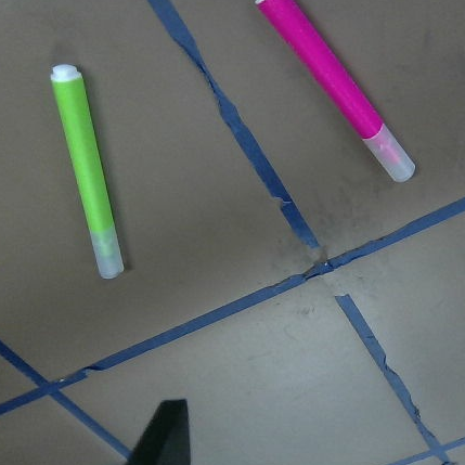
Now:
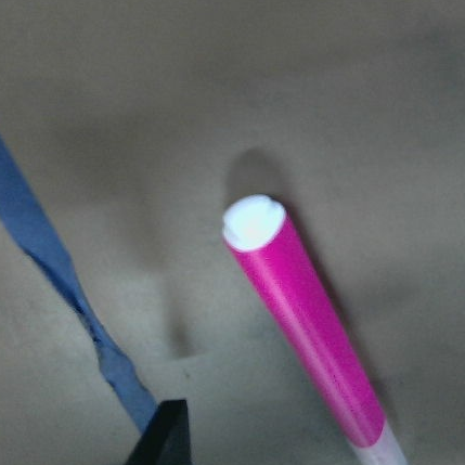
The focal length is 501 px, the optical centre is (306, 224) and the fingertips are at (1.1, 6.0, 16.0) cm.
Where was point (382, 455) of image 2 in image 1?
[385, 146]
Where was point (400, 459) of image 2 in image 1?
[403, 154]
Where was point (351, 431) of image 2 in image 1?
[359, 126]
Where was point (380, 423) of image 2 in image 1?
[379, 123]
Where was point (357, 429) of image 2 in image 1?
[362, 123]
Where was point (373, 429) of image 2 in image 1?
[374, 126]
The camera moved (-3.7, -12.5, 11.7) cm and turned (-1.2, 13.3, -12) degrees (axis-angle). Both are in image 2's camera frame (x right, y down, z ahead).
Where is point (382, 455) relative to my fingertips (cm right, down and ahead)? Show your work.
Same point in image 1: (385, 146)
Lens distortion: small
Corrected for the turn = (385, 146) rotated by (1.2, -13.3, 12) degrees = (284, 142)
Disparity in y = 142 - 455 = -313 px
Pixels from centre = 142 - 224 = -82 px
Depth = (focal length * move down - pixels from centre * move ahead) / disparity = (501 * (-12.5) - (-82) * 11.7) / (-313) = (-6262.5 - (-959.4)) / (-313) = -5303.1 / (-313) = 16.9 cm
Right of the camera = (x - centre x) * depth / focal length = (382 - 306) * 16.9 / 501 = 2.6 cm
Down from the camera = (y - centre y) * depth / focal length = (455 - 224) * 16.9 / 501 = 7.8 cm
From the fingertips = (right, down, depth) - fingertips = (2.6, 7.8, 16.9) - (1.1, 6.0, 16.0) = (1.5, 1.8, 0.9) cm
Is that point where the fingertips would close? no
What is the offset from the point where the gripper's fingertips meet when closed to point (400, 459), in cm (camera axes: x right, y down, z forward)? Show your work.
Same point in image 1: (403, 154)
Lens distortion: small
Corrected for the turn = (403, 154) rotated by (1.2, -13.3, 12) degrees = (300, 154)
Disparity in y = 154 - 459 = -305 px
Pixels from centre = 154 - 224 = -70 px
Depth = (focal length * move down - pixels from centre * move ahead) / disparity = (501 * (-12.5) - (-70) * 11.7) / (-305) = (-6262.5 - (-819)) / (-305) = -5443.5 / (-305) = 17.8 cm
Right of the camera = (x - centre x) * depth / focal length = (400 - 306) * 17.8 / 501 = 3.3 cm
Down from the camera = (y - centre y) * depth / focal length = (459 - 224) * 17.8 / 501 = 8.3 cm
From the fingertips = (right, down, depth) - fingertips = (3.3, 8.3, 17.8) - (1.1, 6.0, 16.0) = (2.2, 2.3, 1.8) cm
Is that point where the fingertips would close? no
